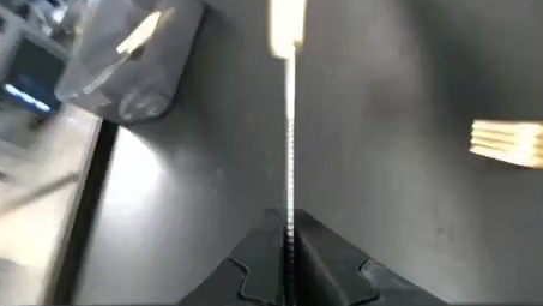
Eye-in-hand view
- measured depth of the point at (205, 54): 45.0 centimetres
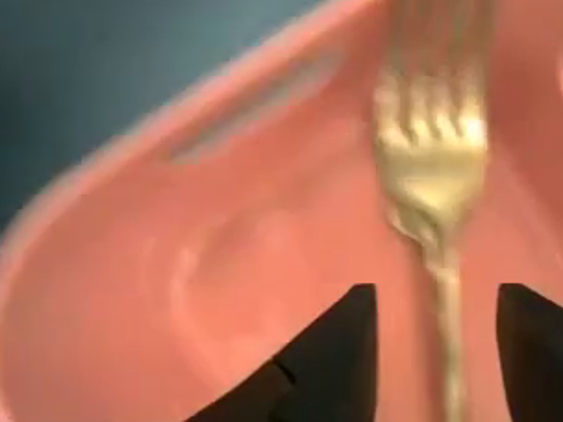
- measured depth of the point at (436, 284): 18.5 centimetres
